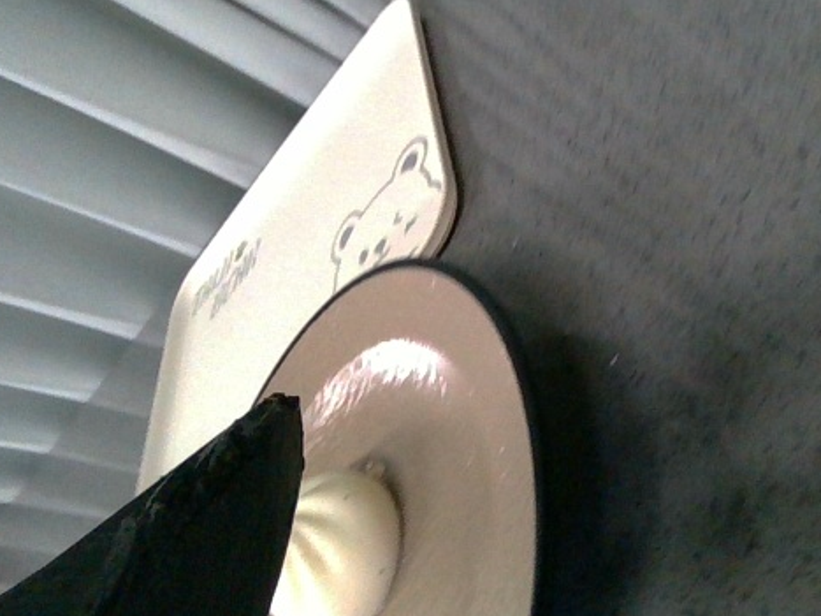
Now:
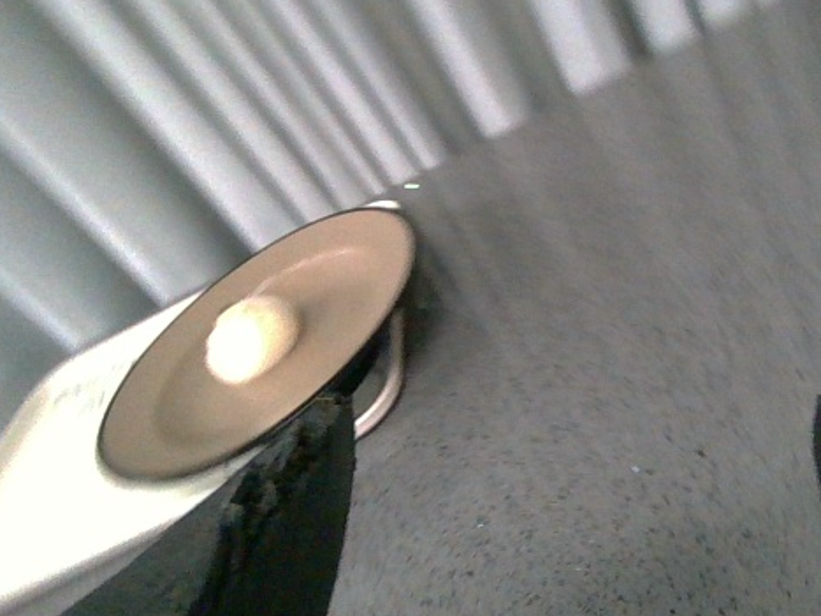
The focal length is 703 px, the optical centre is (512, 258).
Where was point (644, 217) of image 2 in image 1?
out of view
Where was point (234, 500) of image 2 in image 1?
on the gripper
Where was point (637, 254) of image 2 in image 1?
out of view
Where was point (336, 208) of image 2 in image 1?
hidden
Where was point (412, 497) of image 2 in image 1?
hidden
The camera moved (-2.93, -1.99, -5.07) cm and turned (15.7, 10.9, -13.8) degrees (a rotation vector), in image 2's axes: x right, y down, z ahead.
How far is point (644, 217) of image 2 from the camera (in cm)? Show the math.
Match in image 1: out of view, so can't triangulate
Depth ≈ 38.6 cm
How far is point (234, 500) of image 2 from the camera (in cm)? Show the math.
Match in image 1: it moves with the camera, so can't triangulate
Depth ≈ 7.3 cm
